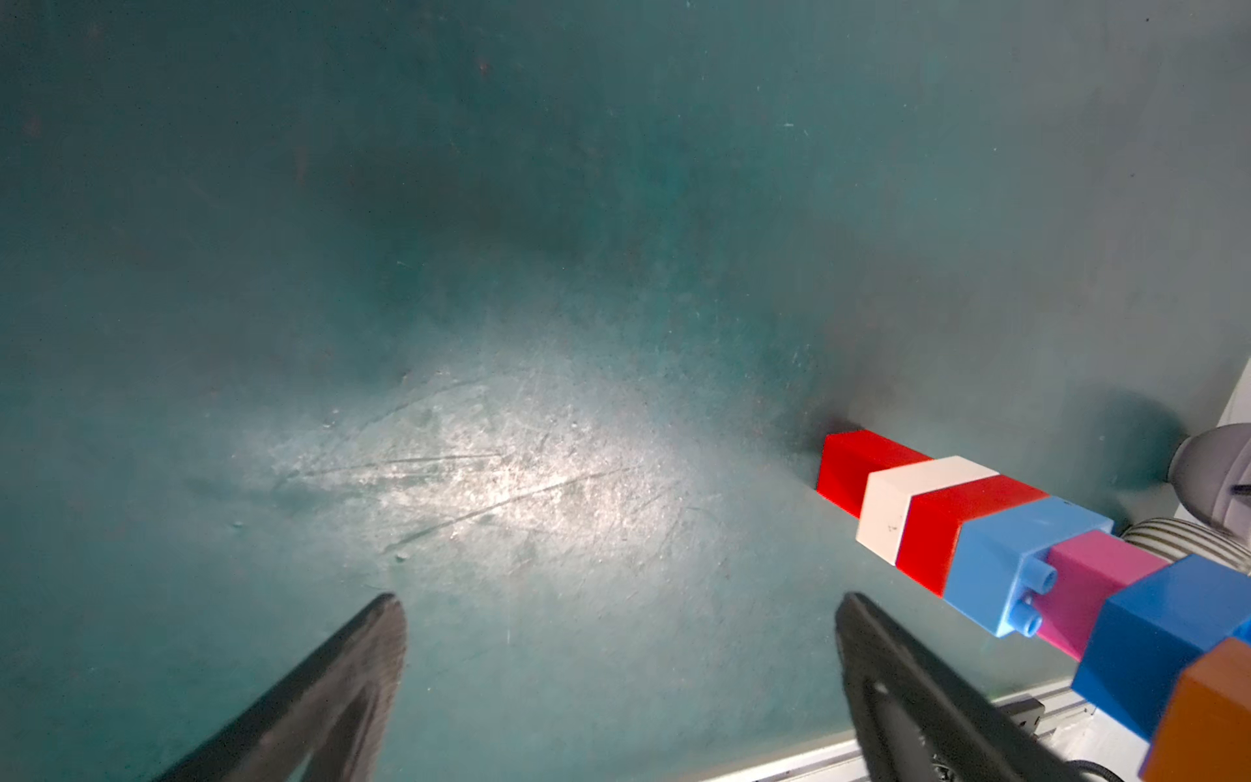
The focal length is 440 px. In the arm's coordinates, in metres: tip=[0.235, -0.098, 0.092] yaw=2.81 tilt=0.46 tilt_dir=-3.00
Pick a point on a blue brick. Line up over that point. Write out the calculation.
Blue brick: at (1001, 568)
Where the gripper would land: (533, 468)
Error right in the picture ≈ 0.142 m
Error up in the picture ≈ -0.025 m
Picture right, in the arm's axes = (cos(yaw), sin(yaw)) = (cos(2.81), sin(2.81)) = (-0.946, 0.326)
Picture up, in the arm's axes = (-sin(yaw), cos(yaw)) = (-0.326, -0.946)
Move = error right × picture right + error up × picture up = 0.142 × (-0.946, 0.326) + (-0.025) × (-0.326, -0.946) = (-0.126, 0.070) m
Target = tip + move = (0.235, -0.098) + (-0.126, 0.070) = (0.109, -0.028) m
Distance to move = √((-0.126)² + 0.070²) = 0.144 m
Lined up to begin with (within 0.02 m)? 0.144 ≥ 0.02, so no
